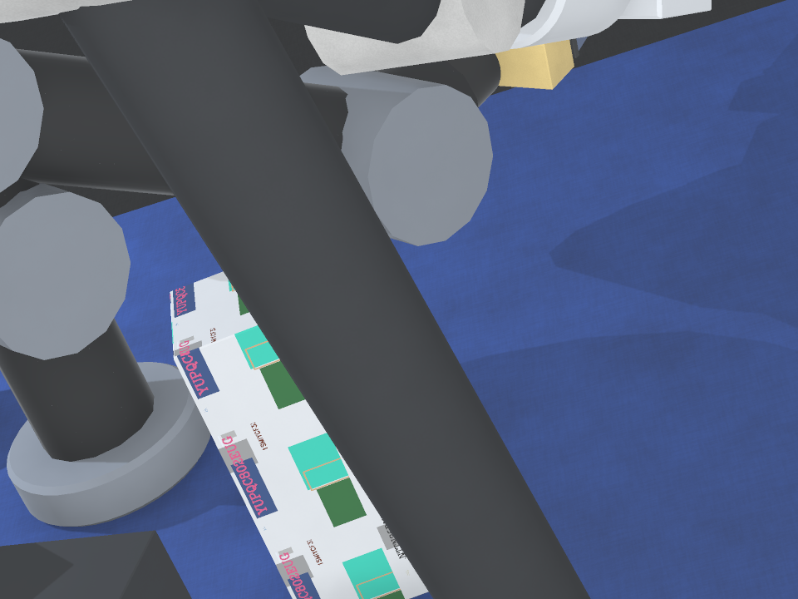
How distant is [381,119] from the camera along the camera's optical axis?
4.045 ft

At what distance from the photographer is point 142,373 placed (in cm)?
134.6

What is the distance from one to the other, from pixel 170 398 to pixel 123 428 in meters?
0.04

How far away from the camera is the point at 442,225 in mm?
1279

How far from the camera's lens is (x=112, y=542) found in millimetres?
1089

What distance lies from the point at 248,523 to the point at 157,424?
0.11 meters

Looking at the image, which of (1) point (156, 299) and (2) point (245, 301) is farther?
(1) point (156, 299)

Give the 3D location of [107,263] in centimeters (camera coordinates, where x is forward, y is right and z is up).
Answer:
(122.3, -18.2, 2.3)

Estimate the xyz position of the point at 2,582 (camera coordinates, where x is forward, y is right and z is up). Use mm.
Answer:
(1093, -221, -158)

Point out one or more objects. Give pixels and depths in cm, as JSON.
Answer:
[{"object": "box", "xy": [283, 455], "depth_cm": 104.7}]

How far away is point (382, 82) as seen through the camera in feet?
4.16

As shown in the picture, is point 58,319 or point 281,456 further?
point 58,319

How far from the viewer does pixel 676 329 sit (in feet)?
4.05

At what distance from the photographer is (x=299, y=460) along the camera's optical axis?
104.9cm

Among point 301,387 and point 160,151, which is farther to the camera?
point 301,387

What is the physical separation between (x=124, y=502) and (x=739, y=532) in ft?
1.36

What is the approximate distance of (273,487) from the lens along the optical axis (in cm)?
105.6

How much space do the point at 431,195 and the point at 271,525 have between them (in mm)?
291
